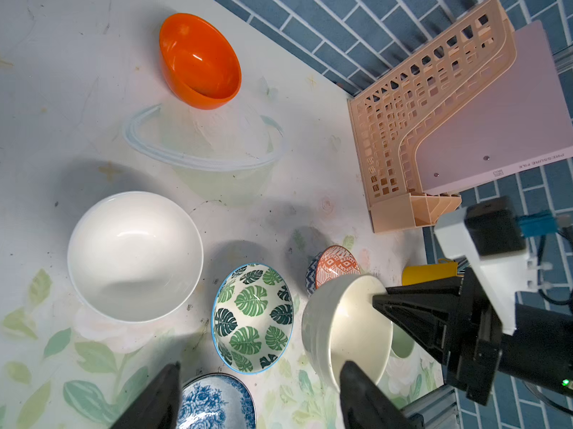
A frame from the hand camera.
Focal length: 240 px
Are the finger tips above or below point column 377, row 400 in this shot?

The finger tips appear above point column 377, row 400 in the shot.

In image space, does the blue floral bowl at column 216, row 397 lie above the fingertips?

No.

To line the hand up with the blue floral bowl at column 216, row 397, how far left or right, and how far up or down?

Aiming the tool tip at the blue floral bowl at column 216, row 397 without moving forward requires 0.054 metres left and 0.218 metres down.

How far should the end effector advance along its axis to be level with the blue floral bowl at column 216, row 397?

The gripper's remaining advance to be level with the blue floral bowl at column 216, row 397 is 0.114 metres.

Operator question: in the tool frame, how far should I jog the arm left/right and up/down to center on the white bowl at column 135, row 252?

Aligning the claw with the white bowl at column 135, row 252 in gripper coordinates takes 0.142 metres left and 0.059 metres down.

